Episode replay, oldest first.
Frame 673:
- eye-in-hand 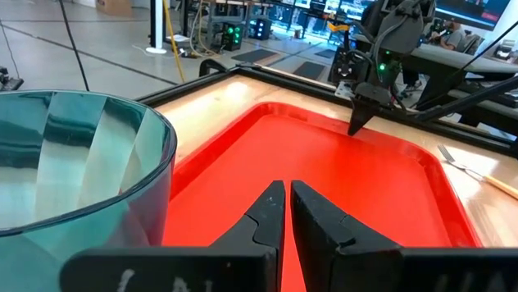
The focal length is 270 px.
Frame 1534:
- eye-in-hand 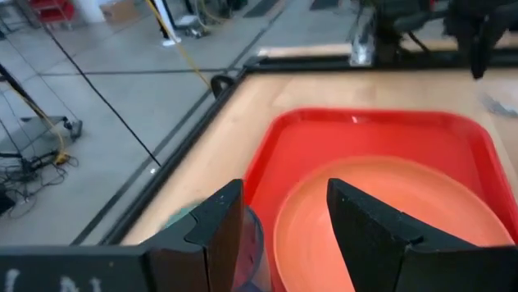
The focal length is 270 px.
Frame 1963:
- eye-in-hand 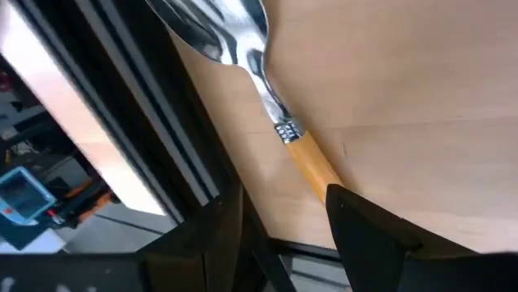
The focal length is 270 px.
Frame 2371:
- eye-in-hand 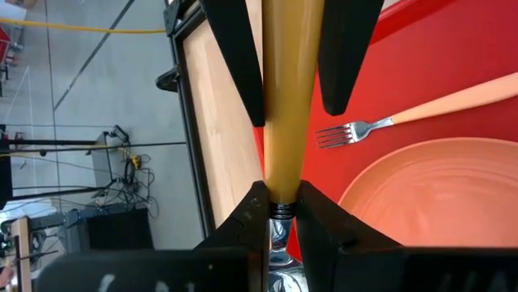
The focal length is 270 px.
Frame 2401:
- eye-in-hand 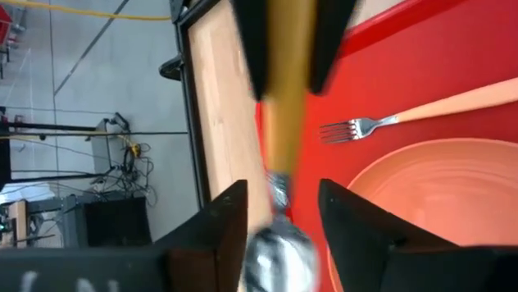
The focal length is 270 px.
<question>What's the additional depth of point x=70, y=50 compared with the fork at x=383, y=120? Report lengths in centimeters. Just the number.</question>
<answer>345.3</answer>
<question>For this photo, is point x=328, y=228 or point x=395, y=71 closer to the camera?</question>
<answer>point x=328, y=228</answer>
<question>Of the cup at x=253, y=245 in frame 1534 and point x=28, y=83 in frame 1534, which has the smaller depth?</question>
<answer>cup at x=253, y=245 in frame 1534</answer>
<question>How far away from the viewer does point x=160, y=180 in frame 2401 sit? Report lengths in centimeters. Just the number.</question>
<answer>226.6</answer>
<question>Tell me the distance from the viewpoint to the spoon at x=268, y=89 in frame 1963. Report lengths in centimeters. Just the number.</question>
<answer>11.0</answer>
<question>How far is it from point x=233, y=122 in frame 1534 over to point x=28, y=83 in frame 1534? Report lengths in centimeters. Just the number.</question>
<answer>472.3</answer>
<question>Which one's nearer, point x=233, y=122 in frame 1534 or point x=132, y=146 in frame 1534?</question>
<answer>point x=233, y=122 in frame 1534</answer>
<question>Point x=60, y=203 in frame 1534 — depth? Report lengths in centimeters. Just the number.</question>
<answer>185.4</answer>
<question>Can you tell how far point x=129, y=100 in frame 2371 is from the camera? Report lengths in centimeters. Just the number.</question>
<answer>268.3</answer>
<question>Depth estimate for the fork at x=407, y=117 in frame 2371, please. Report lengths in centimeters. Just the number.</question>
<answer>26.9</answer>
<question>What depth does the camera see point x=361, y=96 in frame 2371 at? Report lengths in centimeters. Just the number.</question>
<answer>31.1</answer>
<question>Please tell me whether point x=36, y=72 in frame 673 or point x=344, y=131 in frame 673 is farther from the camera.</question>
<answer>point x=36, y=72 in frame 673</answer>
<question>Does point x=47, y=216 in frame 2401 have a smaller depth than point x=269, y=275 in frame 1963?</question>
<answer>no</answer>
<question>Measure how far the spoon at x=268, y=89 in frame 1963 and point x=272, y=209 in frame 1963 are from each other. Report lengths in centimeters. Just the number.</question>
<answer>8.3</answer>
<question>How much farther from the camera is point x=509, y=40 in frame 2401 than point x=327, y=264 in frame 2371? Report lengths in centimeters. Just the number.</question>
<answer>16.3</answer>
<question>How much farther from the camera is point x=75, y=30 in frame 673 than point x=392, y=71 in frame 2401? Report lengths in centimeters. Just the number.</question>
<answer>397.8</answer>
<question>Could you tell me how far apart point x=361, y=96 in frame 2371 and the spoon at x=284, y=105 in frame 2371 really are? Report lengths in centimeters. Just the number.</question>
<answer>26.6</answer>
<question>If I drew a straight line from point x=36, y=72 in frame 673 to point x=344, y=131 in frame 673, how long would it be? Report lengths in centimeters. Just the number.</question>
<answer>325.8</answer>
